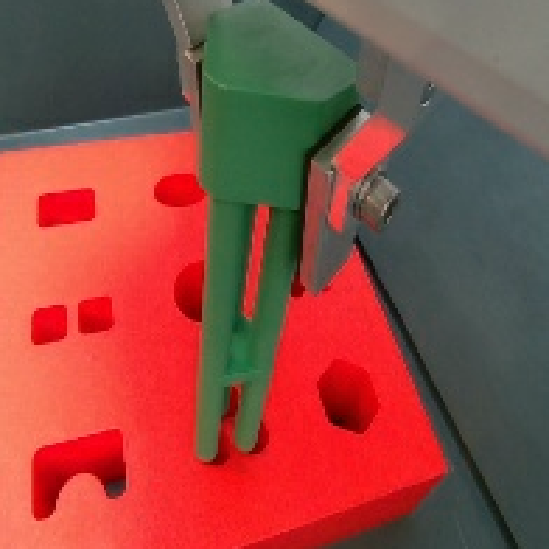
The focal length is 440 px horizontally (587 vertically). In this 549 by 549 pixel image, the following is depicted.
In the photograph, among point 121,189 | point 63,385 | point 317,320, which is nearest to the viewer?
point 63,385

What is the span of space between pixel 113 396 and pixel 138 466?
1.26 inches

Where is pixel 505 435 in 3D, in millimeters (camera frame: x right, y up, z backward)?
(145, -76, -278)

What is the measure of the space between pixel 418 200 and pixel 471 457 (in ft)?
0.48

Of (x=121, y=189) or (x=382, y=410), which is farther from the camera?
(x=121, y=189)

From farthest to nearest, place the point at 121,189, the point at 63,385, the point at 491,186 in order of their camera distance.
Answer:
the point at 491,186 > the point at 121,189 > the point at 63,385

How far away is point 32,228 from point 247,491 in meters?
0.18

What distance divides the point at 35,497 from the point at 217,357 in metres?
0.11

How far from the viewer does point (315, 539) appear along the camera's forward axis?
8.97 inches

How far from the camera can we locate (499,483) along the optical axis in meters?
0.27

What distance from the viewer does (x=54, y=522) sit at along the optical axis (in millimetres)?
184

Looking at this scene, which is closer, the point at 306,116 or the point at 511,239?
the point at 306,116

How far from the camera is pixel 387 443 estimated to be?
0.23 m

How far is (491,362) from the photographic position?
0.958ft

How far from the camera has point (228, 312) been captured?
5.99 inches

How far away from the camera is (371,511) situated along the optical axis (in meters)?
0.23

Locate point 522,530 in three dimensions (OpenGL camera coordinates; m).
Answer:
(0.147, -0.114, -0.261)

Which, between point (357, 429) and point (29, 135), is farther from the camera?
point (29, 135)

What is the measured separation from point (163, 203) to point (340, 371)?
15.4 cm

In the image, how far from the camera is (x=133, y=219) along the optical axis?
0.921ft

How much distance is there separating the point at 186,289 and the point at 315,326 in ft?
0.28

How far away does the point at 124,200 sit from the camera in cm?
28.9

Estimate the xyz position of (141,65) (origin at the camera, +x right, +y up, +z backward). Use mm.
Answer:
(-122, 143, -398)
